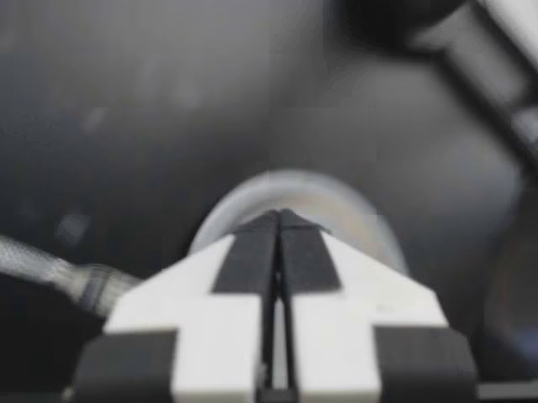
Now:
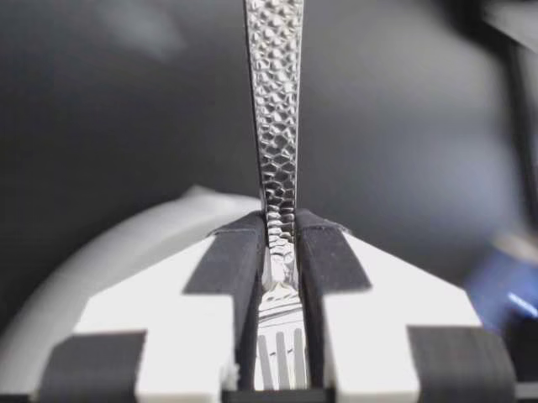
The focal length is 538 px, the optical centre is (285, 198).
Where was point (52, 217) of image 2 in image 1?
[205, 162]
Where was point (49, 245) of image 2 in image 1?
[206, 178]
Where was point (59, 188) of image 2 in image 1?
[205, 146]
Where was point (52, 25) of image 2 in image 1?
[184, 65]
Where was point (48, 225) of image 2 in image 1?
[204, 167]
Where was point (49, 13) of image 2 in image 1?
[181, 60]
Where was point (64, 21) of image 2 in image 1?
[189, 62]
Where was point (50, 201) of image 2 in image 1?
[202, 153]
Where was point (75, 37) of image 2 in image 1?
[195, 68]
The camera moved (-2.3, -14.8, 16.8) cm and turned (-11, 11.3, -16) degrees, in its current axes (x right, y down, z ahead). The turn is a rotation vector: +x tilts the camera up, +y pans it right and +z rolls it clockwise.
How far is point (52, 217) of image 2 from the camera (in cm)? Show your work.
Same point in image 1: (205, 162)
Lens distortion: small
With the camera's turn undone = (205, 162) rotated by (11, -11.3, 16) degrees = (117, 14)
Shift in y = 14 - 217 = -203 px
Pixels from centre = 14 - 198 = -184 px
Depth = (focal length * move down - pixels from centre * move ahead) / shift = (538 * (-14.8) - (-184) * 16.8) / (-203) = (-7962.4 - (-3091.2)) / (-203) = -4871.2 / (-203) = 24.0 cm
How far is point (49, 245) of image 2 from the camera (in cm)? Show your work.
Same point in image 1: (206, 178)
Lens distortion: small
With the camera's turn undone = (206, 178) rotated by (11, -11.3, 16) degrees = (114, 31)
Shift in y = 31 - 245 = -214 px
Pixels from centre = 31 - 198 = -167 px
Depth = (focal length * move down - pixels from centre * move ahead) / shift = (538 * (-14.8) - (-167) * 16.8) / (-214) = (-7962.4 - (-2805.6)) / (-214) = -5156.8 / (-214) = 24.1 cm
